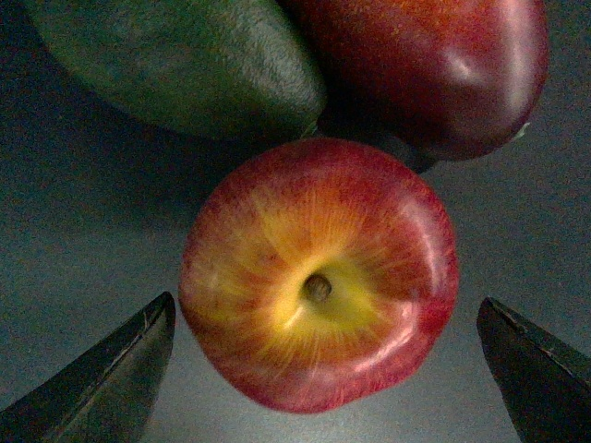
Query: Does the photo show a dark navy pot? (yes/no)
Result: No
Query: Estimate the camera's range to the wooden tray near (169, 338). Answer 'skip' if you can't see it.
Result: skip
